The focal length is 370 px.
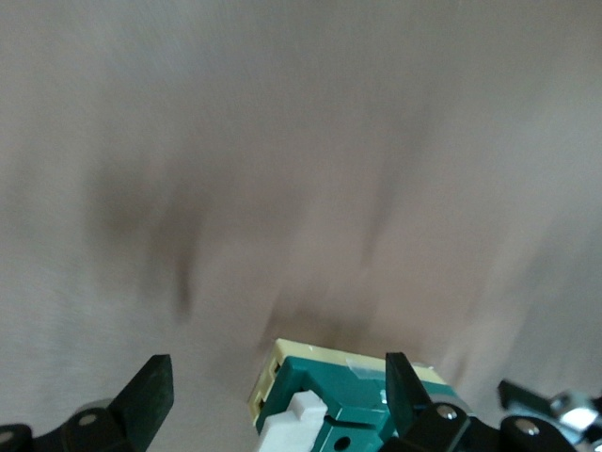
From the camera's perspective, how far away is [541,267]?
256mm

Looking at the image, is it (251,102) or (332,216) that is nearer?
(251,102)

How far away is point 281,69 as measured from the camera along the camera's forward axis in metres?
0.16

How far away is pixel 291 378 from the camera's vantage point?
0.592 feet

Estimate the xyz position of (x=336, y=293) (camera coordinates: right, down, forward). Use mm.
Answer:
(18, 37, 203)

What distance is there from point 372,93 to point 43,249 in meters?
0.16

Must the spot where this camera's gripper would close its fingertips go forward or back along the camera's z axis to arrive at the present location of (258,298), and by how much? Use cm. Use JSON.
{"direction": "forward", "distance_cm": 2.3}

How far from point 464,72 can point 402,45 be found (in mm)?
41

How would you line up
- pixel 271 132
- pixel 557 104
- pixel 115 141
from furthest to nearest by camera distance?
1. pixel 557 104
2. pixel 271 132
3. pixel 115 141

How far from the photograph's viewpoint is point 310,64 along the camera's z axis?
0.16m

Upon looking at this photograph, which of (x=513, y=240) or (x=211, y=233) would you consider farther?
(x=513, y=240)

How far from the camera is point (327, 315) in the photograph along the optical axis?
205 mm

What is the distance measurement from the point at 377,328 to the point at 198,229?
0.403ft

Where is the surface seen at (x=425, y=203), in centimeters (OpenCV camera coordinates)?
(6.9, -1.3, 20.6)

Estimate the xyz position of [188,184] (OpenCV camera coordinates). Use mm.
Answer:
(-50, -19, 159)

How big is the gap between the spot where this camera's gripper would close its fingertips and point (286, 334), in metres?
0.04

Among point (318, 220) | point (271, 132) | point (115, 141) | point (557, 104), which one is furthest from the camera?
point (557, 104)

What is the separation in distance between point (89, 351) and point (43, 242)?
5.5 centimetres

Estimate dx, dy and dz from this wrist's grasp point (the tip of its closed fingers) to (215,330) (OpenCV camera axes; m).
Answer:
(-0.033, -0.008, 0.020)

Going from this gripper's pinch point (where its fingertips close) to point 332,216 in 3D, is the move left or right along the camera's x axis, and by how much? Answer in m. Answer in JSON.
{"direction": "right", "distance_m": 0.026}

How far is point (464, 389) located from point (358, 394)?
5.10 inches

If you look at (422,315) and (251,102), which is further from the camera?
(422,315)

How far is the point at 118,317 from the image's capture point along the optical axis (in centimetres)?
16.6

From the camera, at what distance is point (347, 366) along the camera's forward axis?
20.2cm

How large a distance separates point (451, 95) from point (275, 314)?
0.488ft

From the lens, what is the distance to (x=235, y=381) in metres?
0.20

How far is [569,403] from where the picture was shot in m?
0.26
